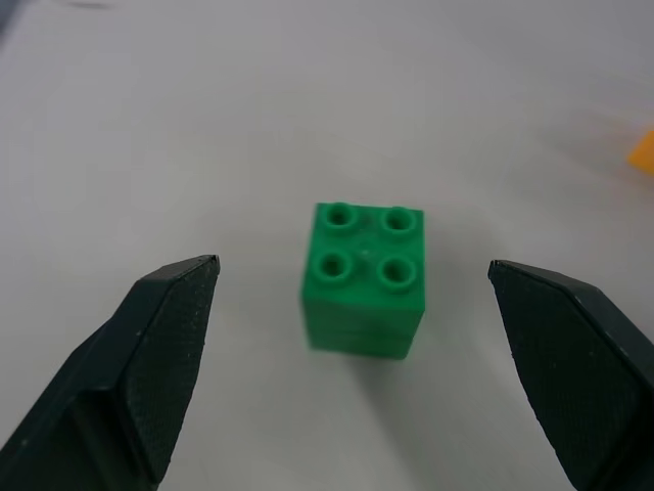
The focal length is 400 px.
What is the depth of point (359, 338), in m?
0.115
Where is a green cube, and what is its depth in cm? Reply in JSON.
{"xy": [364, 276], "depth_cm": 10.3}
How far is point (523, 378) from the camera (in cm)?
8.4
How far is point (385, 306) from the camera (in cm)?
9.9
